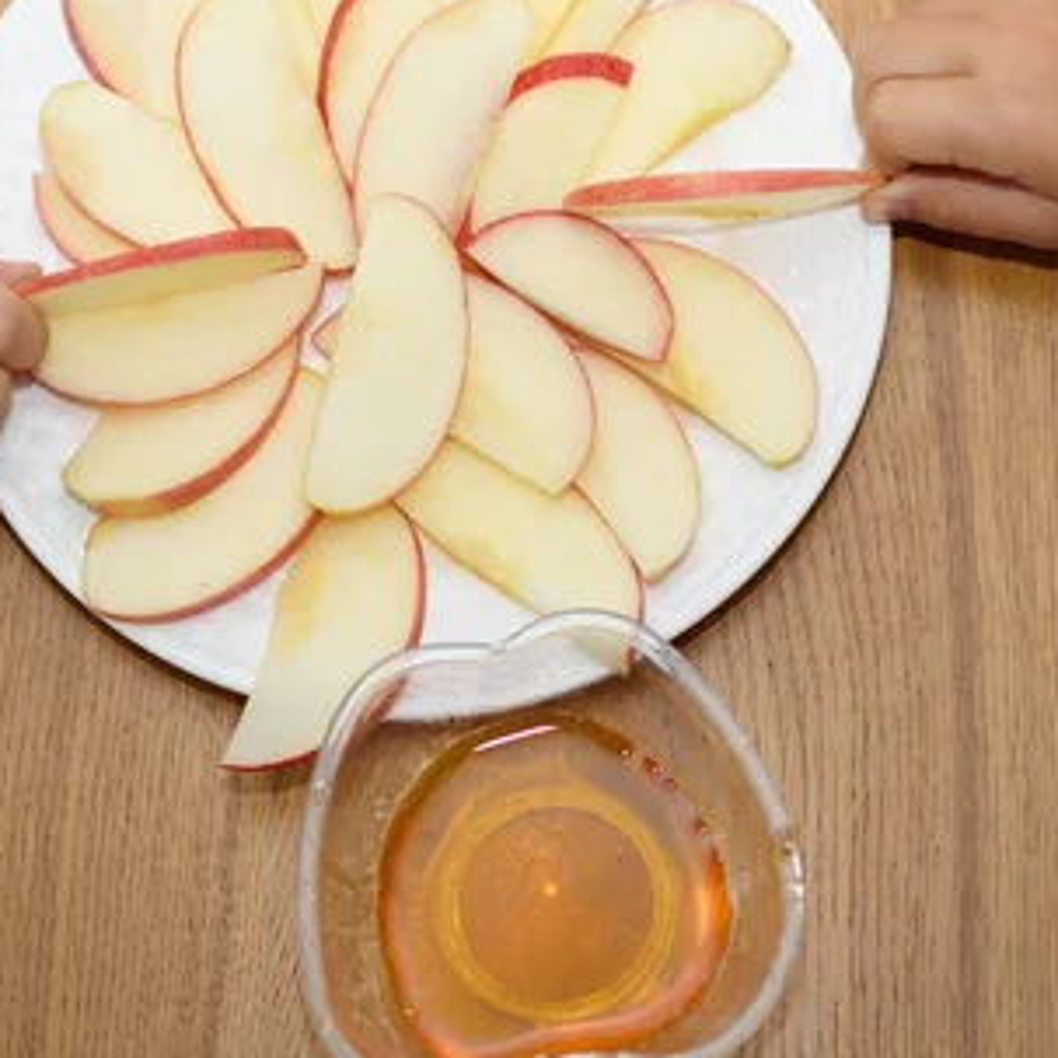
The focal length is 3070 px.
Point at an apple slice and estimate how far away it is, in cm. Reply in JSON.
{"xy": [392, 364], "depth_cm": 73.7}
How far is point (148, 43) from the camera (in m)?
0.756
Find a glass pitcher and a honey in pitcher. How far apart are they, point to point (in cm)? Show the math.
Glass pitcher: at (445, 717), depth ≈ 73.0 cm
Honey in pitcher: at (546, 895), depth ≈ 72.3 cm
Offset in the image plane ≈ 4.8 cm
Depth offset = 73.0 - 72.3 = 0.7 cm
Total distance = sqrt(offset in the image plane^2 + depth offset^2) = sqrt(4.8^2 + 0.7^2) = 4.9 cm
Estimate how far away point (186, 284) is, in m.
0.739
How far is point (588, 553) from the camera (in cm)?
73.5
